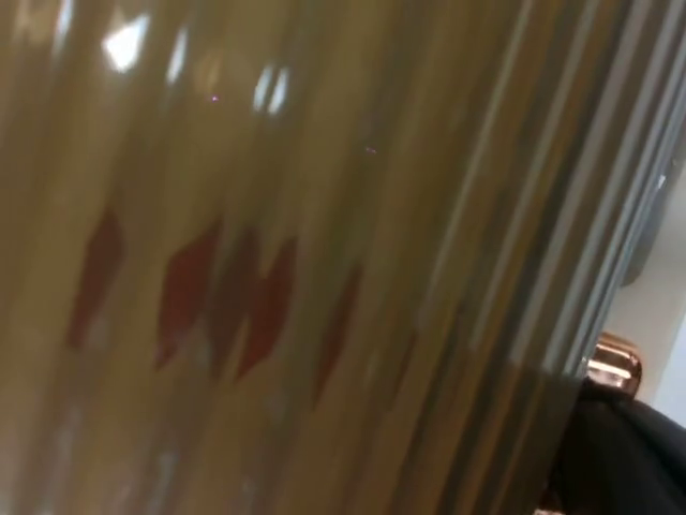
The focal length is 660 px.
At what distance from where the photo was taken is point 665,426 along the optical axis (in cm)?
10.5

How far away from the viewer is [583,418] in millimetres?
112

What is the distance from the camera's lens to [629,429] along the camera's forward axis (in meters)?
0.10

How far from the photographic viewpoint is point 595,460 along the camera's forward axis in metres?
0.10
